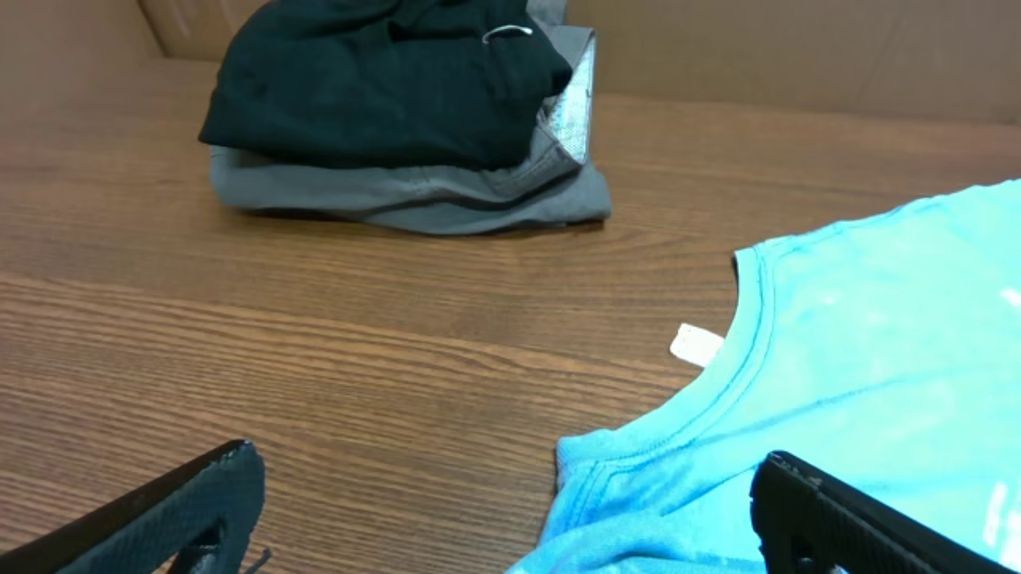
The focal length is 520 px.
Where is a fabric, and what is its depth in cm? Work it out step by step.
Pixel: (362, 82)
Opposite edges: (217, 84), (567, 84)
Apparent size = 567 - 217 = 350 px
Physical size ≈ 21.8 cm
Distance from the camera = focal length · physical size / apparent size = 520 · 21.8 / 350 = 32.4 cm
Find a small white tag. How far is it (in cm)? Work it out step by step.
Pixel: (696, 343)
Opposite edges: (676, 337), (716, 353)
Apparent size = √((716 - 676)² + (353 - 337)²) = 43 px
Physical size ≈ 2.2 cm
Distance from the camera = focal length · physical size / apparent size = 520 · 2.2 / 43 = 26.6 cm
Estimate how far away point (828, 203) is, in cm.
39.0
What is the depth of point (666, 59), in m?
0.513
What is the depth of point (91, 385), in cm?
25.6
